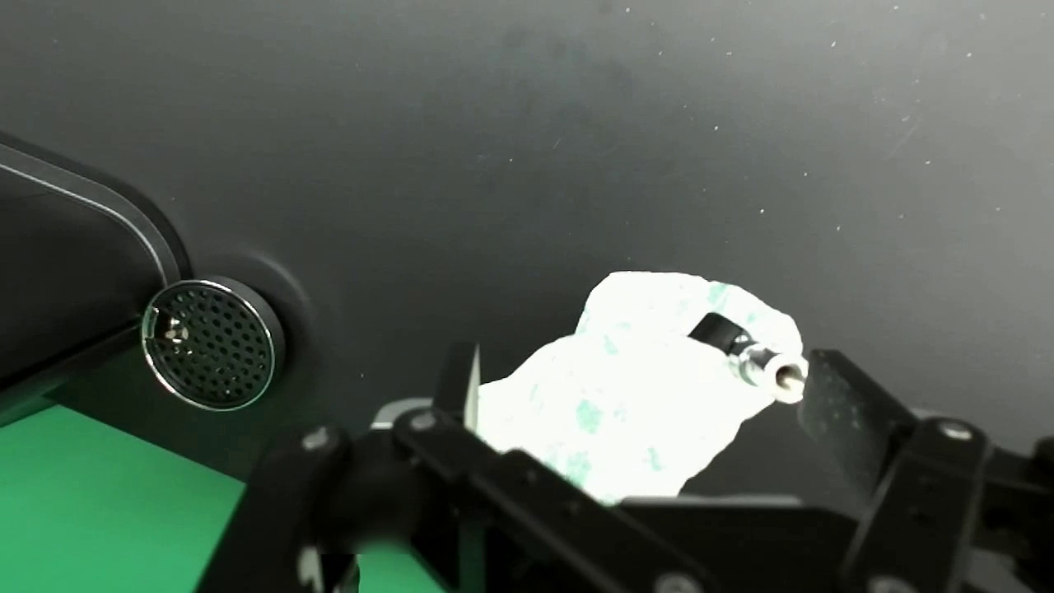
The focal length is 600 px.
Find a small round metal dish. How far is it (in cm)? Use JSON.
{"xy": [213, 343], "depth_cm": 39.4}
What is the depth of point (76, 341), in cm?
34.0
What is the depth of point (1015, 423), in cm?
38.7
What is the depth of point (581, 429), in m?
0.23
